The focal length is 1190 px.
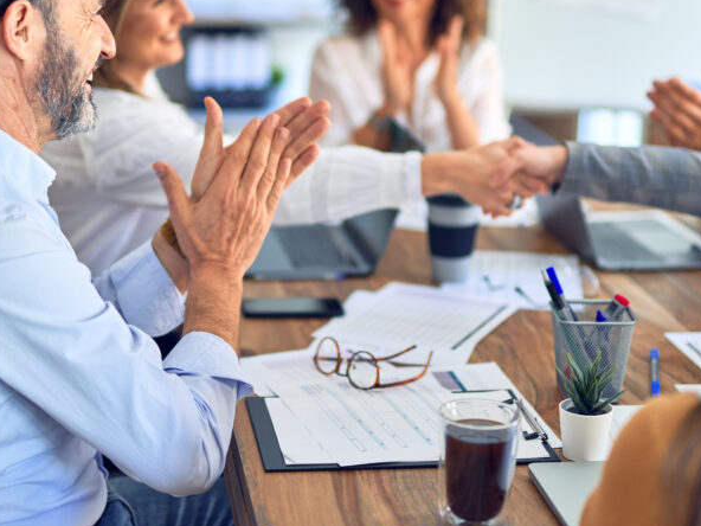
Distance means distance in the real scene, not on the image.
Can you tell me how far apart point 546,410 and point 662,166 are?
737 millimetres

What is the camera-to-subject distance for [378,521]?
1.22 metres

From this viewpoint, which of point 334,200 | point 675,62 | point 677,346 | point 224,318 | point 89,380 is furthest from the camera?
point 675,62

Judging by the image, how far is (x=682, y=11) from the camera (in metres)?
4.06

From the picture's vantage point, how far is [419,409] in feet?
4.88

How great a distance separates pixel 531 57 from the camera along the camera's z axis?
426cm

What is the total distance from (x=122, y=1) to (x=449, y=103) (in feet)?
3.93

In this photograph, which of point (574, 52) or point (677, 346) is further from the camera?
point (574, 52)

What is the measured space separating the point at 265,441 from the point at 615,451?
538mm

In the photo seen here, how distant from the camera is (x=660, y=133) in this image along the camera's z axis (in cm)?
306

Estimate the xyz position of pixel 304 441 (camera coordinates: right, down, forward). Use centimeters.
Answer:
(-5, 21, 140)

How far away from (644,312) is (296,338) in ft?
1.85

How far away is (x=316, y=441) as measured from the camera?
4.59 feet

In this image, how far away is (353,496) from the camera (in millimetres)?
1273

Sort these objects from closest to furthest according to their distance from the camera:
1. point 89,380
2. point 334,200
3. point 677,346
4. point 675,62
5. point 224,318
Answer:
point 89,380 → point 224,318 → point 677,346 → point 334,200 → point 675,62

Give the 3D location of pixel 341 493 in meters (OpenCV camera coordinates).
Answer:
(-0.01, 0.25, 1.28)

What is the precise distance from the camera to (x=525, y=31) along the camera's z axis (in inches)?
167

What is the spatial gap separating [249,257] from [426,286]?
1.78 ft

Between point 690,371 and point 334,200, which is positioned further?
point 334,200

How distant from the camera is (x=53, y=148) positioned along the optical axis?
212cm

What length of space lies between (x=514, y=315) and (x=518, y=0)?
2.59 meters

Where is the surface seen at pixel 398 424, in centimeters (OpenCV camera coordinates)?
(6, 19, 144)

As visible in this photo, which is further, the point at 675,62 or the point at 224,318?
the point at 675,62
